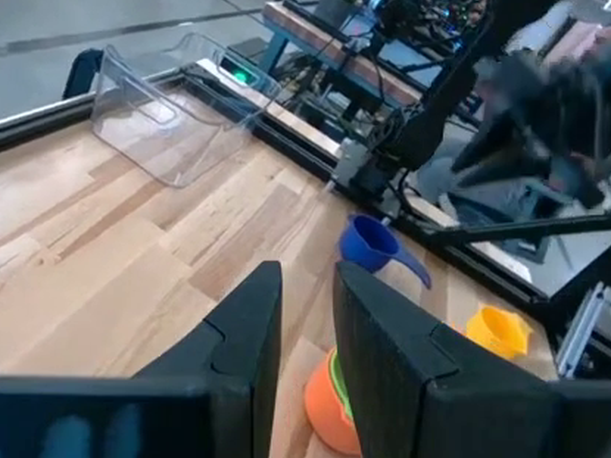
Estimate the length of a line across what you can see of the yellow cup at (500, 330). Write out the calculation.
Real size ≈ 7.7 cm
Edge pixels: (474, 316), (528, 346)
Size in pixels = √((528 - 474)² + (346 - 316)²) = 62 px
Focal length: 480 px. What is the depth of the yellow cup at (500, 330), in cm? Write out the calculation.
Distance = focal length · real size / size in pixels = 480 · 7.7 / 62 = 59.6 cm
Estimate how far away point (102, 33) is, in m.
2.982
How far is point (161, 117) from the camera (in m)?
0.543
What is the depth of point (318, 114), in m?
2.936
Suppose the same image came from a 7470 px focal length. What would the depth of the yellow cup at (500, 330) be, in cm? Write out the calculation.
Distance = focal length · real size / size in pixels = 7470 · 7.7 / 62 = 927.7 cm
